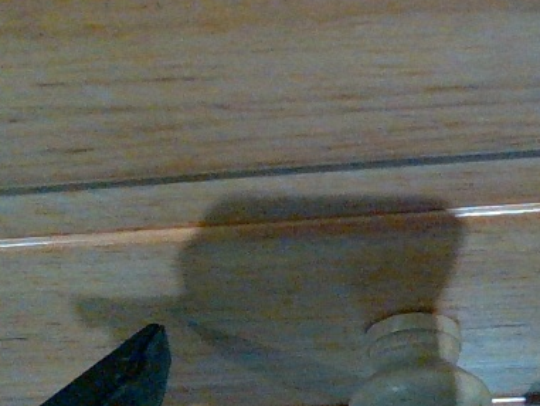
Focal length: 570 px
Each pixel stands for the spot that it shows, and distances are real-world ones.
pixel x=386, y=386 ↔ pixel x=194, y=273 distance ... 4 cm
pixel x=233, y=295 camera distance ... 10 cm
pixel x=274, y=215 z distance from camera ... 8 cm
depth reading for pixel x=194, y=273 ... 9 cm
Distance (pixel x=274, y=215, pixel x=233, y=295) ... 2 cm
